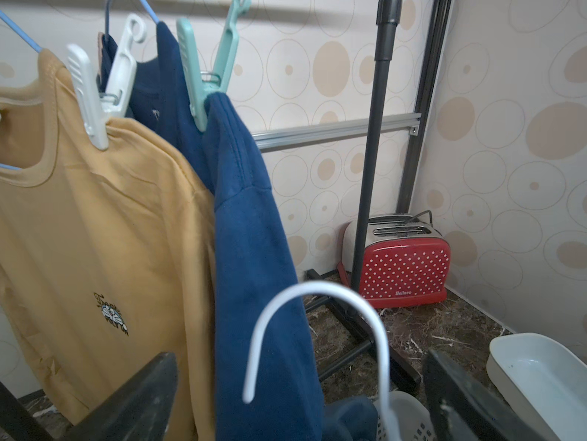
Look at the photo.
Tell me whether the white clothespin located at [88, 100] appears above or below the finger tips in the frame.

Above

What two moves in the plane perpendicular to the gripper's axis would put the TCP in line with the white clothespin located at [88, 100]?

12.6cm to the left, 8.2cm up

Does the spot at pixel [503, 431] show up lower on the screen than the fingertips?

Yes

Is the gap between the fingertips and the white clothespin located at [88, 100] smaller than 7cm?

No

